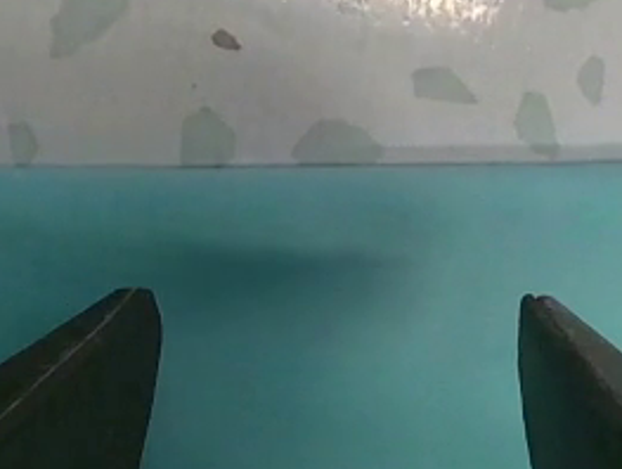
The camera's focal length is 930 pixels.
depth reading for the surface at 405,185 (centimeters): 18
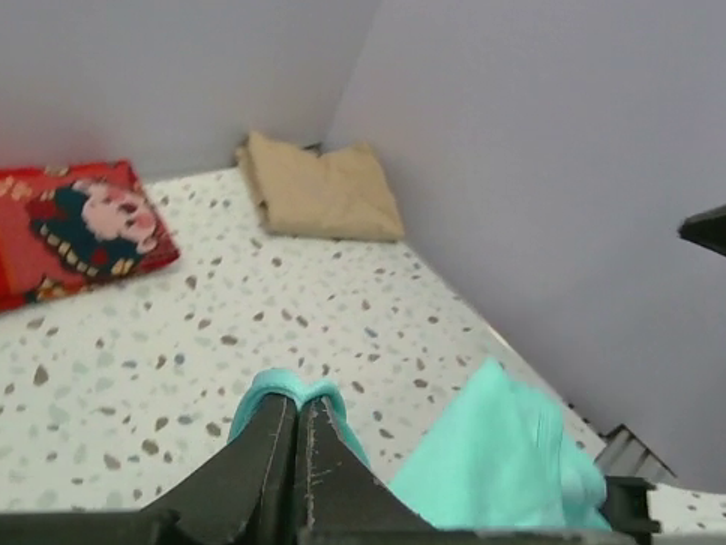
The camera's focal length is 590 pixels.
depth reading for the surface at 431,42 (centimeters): 96
